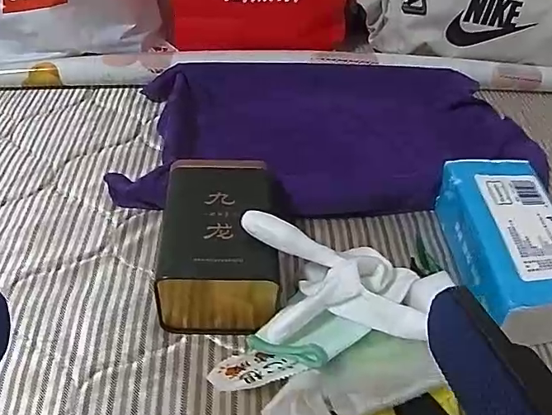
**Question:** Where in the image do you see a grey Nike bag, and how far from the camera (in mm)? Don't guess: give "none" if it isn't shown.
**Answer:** (469, 2), 590 mm

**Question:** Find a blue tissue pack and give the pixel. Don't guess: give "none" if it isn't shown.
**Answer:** (518, 241)

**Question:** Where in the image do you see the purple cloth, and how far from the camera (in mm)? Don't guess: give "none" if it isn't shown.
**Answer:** (337, 142), 514 mm

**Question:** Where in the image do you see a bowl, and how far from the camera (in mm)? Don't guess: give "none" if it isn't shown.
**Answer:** none

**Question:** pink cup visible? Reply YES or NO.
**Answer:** NO.

